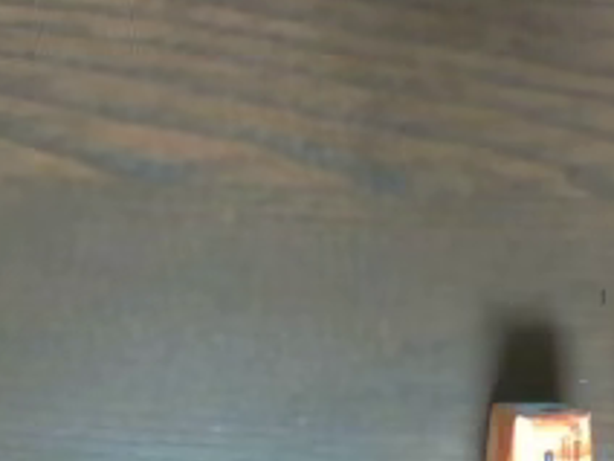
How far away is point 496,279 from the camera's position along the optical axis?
339 mm

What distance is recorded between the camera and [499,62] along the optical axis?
0.347 meters

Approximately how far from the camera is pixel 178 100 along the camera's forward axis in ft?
1.138

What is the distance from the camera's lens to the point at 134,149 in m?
0.345

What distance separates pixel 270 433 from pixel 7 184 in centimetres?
12.8

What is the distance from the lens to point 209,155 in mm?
345

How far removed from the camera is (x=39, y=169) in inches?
13.58

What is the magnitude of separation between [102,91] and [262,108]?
0.187ft

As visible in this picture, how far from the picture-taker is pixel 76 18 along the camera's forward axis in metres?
0.350

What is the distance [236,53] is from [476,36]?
0.089 metres

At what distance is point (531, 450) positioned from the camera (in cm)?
28.1

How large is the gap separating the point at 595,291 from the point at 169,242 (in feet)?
0.508

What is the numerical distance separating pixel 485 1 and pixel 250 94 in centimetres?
9.5

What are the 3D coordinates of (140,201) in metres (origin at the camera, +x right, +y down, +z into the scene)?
(-0.058, -0.011, 0.343)

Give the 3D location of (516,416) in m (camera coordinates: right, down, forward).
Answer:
(0.065, 0.057, 0.285)

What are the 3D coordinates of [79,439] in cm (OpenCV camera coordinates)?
(-7.7, 7.1, 33.5)

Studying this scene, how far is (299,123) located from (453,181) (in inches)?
2.36

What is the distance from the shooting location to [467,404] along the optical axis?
33.4cm
